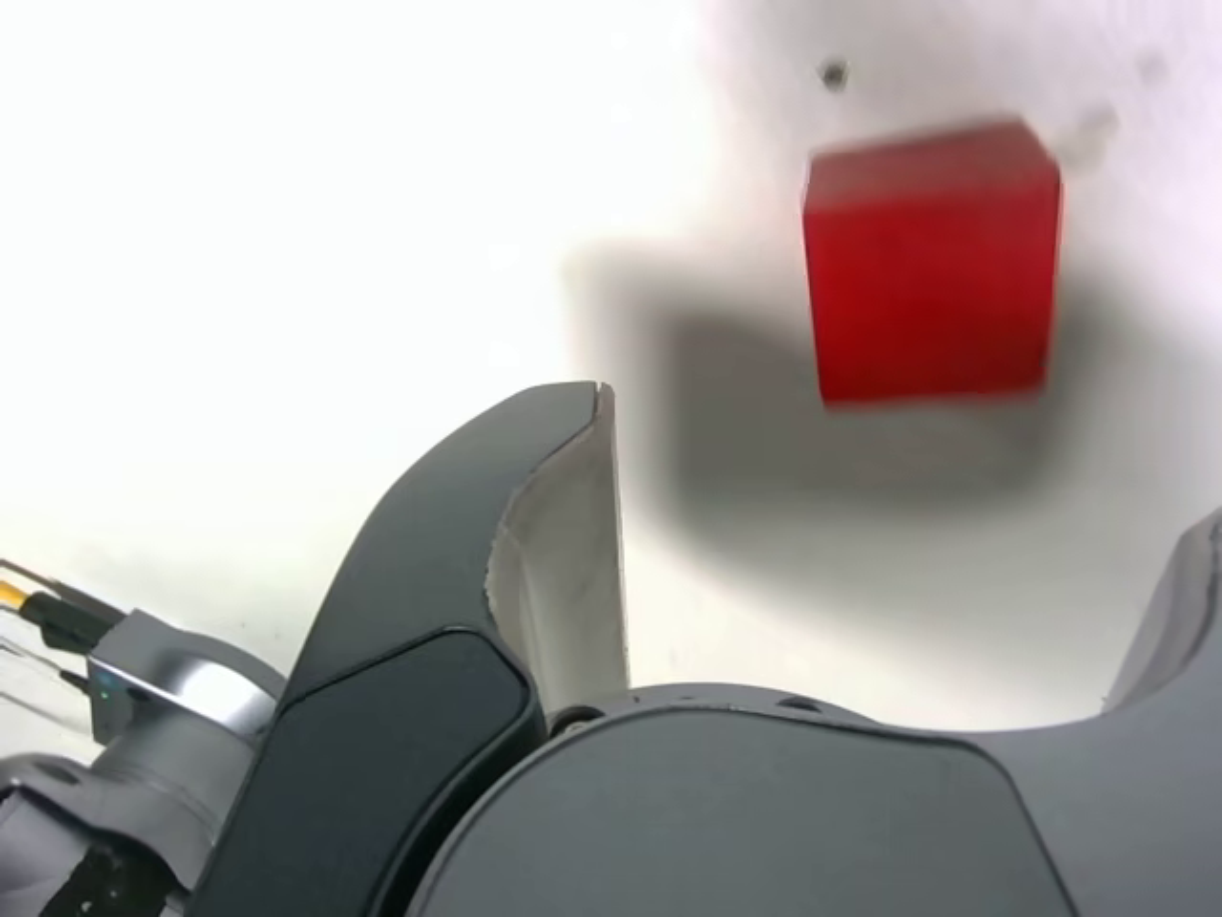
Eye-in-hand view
Edge to edge, how wide is the red cube, in cm? Answer in a sentence.
To fit around the red cube, the fingers should spread 3.9 centimeters.
